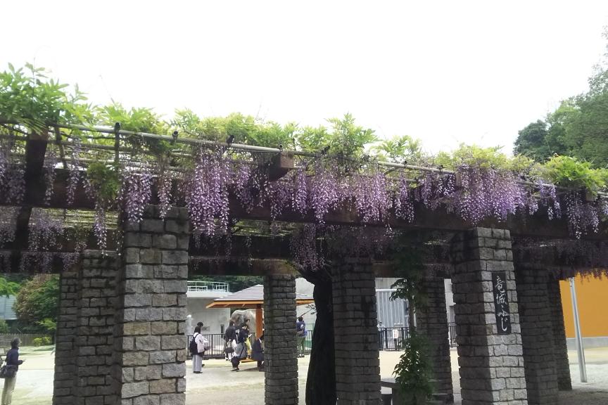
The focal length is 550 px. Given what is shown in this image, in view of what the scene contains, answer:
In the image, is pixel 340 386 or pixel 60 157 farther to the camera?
pixel 340 386

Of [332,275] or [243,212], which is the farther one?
[332,275]

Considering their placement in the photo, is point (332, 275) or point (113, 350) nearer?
point (113, 350)

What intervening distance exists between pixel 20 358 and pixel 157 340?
2356cm

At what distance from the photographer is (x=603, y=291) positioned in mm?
20422

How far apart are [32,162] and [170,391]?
7.11ft

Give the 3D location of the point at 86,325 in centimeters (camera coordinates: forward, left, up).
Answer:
(723, 287, -163)

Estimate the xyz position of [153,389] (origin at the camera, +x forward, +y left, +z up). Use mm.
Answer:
(4480, 1238, -1532)

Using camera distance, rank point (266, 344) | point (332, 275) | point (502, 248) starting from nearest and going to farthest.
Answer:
point (502, 248) < point (332, 275) < point (266, 344)

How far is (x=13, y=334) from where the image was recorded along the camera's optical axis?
34750 mm

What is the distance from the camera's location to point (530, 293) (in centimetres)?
913

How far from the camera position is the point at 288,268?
9656 millimetres

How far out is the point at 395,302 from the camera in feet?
92.7

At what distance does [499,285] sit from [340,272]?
2.25 m

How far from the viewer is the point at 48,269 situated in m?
8.10

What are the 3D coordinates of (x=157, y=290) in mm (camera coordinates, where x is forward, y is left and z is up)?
(4680, 1251, -757)

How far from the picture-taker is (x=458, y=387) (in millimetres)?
12617

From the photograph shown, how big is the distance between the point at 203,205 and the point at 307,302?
54.9 feet

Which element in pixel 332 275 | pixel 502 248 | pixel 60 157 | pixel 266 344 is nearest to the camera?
pixel 60 157

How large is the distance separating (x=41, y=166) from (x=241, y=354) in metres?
14.4

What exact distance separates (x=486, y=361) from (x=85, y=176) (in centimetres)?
440

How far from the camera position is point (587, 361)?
17.1 m

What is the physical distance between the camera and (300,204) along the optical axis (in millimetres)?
5184
